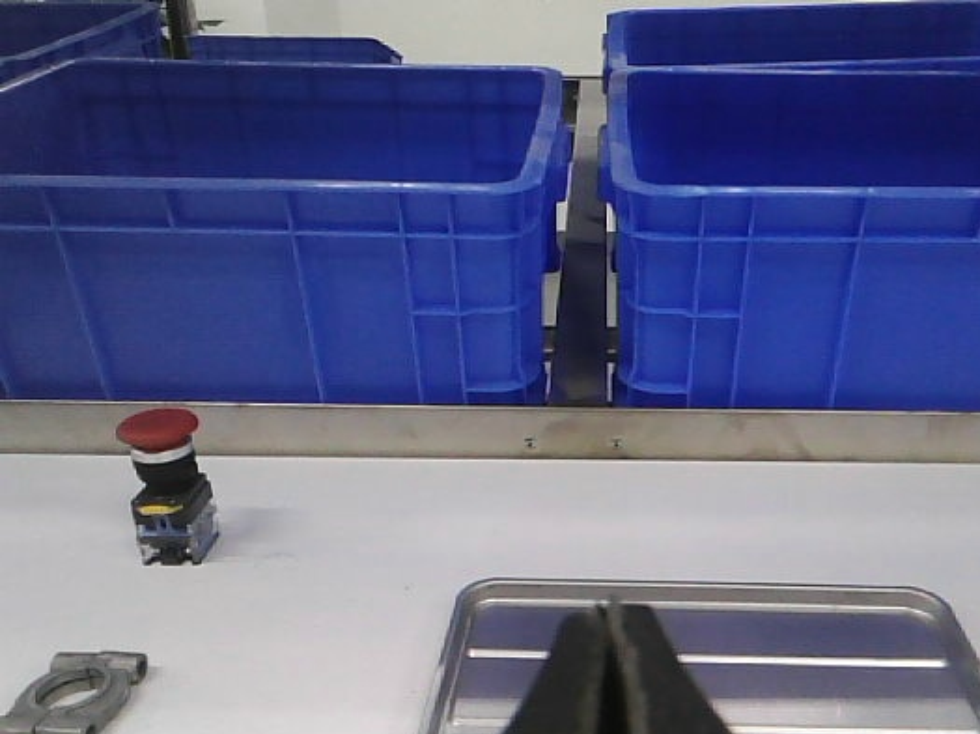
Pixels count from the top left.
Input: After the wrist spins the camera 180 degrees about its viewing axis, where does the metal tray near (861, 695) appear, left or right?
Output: Left.
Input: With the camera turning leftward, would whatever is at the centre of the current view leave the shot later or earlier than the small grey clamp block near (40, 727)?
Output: Earlier.
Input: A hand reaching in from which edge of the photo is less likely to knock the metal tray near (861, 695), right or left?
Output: Left.
